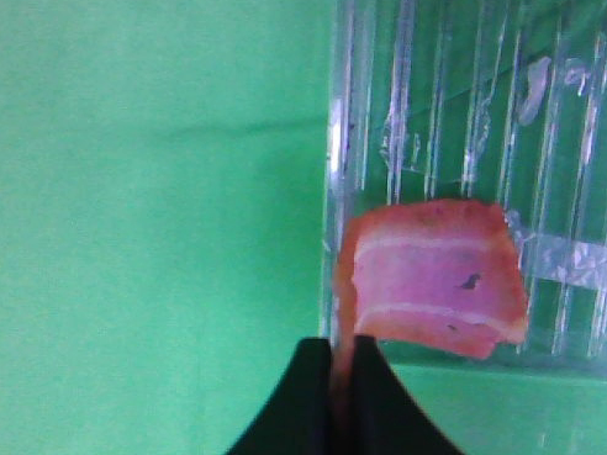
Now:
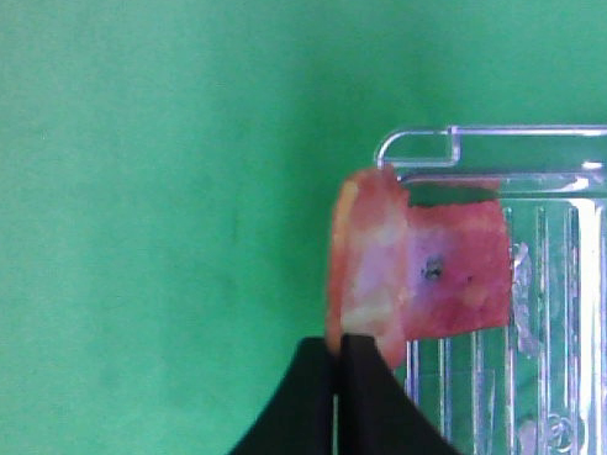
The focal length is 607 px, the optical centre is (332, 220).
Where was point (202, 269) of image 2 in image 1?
out of view
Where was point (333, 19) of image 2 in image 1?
out of view
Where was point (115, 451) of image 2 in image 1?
[75, 57]
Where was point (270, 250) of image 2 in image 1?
out of view
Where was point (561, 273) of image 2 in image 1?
out of view
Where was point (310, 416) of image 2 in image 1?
on the gripper
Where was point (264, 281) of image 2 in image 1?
out of view
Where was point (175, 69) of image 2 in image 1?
out of view
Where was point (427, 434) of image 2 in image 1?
on the gripper
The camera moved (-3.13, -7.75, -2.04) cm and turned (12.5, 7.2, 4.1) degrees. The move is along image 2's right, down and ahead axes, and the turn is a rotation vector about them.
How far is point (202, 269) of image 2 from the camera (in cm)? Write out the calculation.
Same point in image 1: out of view, so can't triangulate
Depth by eye ≈ 19.9 cm
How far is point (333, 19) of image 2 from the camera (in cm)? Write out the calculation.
Same point in image 1: out of view, so can't triangulate
Depth by eye ≈ 20.1 cm
